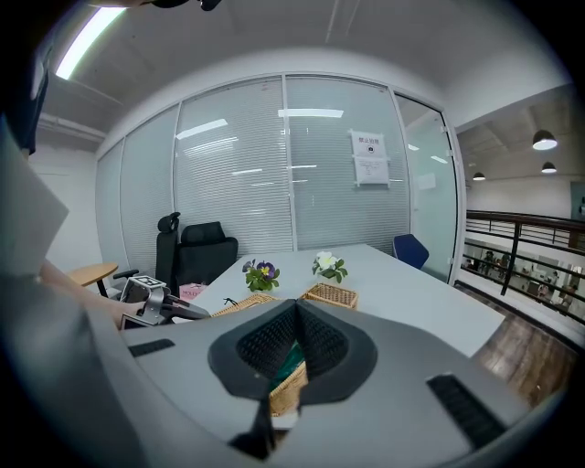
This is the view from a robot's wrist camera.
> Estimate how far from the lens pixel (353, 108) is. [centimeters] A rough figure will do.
Around 95 centimeters
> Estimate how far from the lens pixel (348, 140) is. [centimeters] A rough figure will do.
Around 99 centimeters
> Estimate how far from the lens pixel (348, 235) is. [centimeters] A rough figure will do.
Around 109 centimeters
